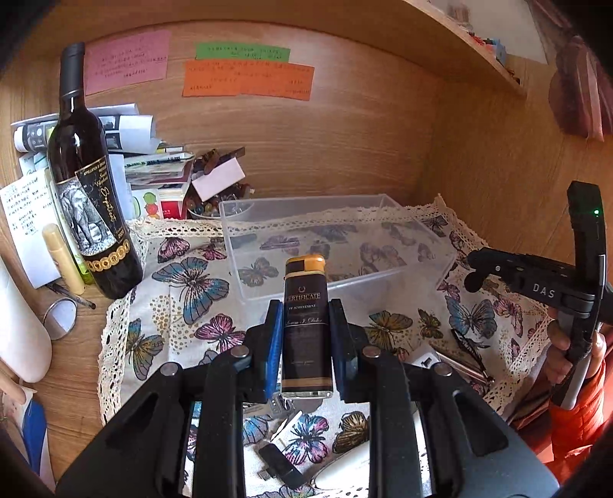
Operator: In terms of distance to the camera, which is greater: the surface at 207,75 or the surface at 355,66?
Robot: The surface at 355,66.
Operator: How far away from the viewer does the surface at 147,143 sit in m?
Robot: Roughly 0.205 m.
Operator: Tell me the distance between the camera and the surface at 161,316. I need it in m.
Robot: Roughly 0.208 m.
